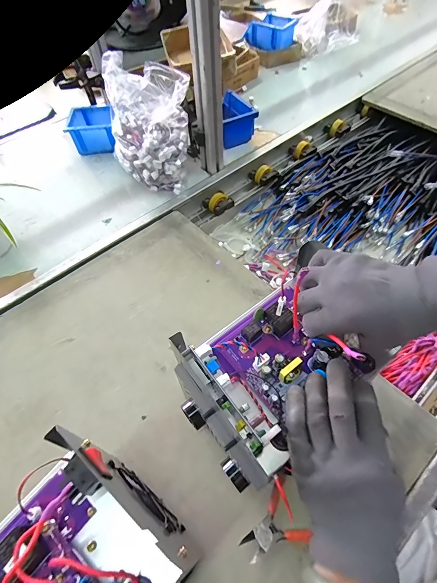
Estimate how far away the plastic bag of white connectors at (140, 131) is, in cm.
66.6
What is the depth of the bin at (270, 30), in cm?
106.6
